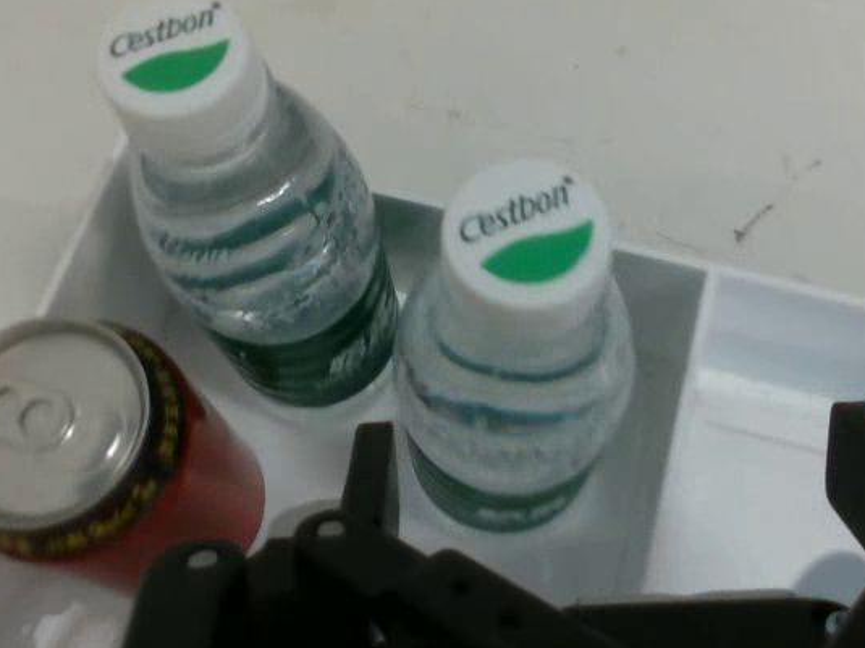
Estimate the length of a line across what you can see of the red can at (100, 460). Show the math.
True span ≈ 5.9 cm
Endpoints: (68, 566), (139, 334)
Span in pixels = √((139 − 68)² + (566 − 334)²) = 243 px
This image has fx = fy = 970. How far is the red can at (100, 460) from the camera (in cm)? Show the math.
Distance from the camera = focal length × true span ÷ span in pixels = 970 × 5.9 ÷ 243 = 23.6 cm
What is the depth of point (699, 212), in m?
0.378
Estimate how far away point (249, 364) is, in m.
0.284
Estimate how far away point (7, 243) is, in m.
0.377
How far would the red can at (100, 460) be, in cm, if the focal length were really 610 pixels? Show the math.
Distance from the camera = focal length × true span ÷ span in pixels = 610 × 5.9 ÷ 243 = 14.8 cm
